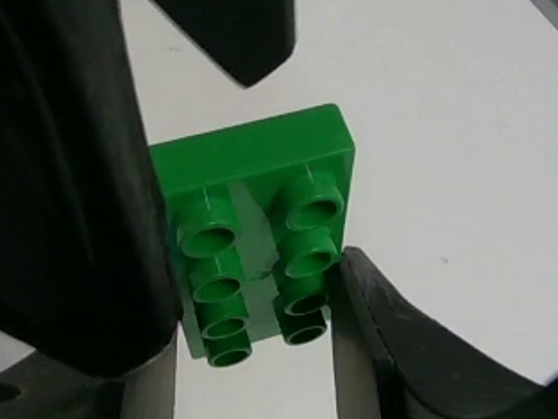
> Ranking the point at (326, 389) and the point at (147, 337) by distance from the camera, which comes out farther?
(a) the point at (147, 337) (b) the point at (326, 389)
b
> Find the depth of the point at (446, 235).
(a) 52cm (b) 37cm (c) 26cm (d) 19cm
b
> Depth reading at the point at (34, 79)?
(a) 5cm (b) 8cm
a
